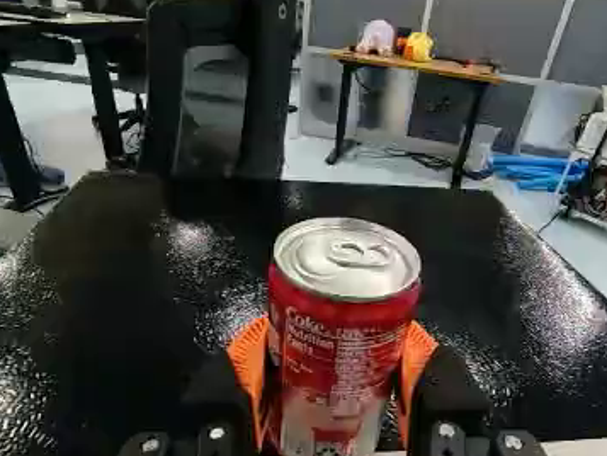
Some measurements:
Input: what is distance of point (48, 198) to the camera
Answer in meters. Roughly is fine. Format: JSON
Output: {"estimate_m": 2.12}
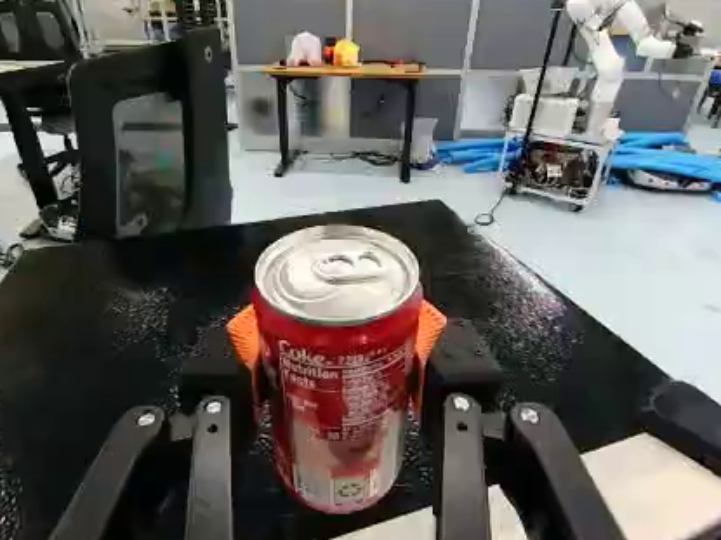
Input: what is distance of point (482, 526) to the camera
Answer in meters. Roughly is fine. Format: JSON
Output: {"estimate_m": 0.10}
